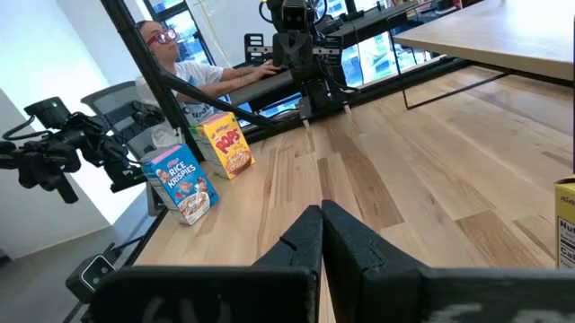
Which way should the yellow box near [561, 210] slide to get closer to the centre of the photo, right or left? left
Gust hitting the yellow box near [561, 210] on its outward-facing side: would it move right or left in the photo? left
